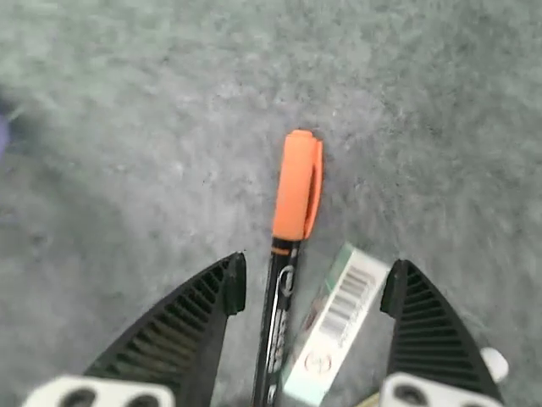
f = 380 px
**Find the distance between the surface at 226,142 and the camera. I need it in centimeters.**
Roughly 15.2 centimeters

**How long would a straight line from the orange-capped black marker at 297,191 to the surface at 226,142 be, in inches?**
Roughly 1.4 inches

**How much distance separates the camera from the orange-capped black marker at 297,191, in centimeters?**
Roughly 14.2 centimeters

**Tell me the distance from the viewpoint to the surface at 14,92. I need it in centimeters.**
Roughly 14.9 centimeters

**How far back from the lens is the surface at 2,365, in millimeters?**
Roughly 153 millimeters

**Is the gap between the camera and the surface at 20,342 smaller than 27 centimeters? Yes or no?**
Yes

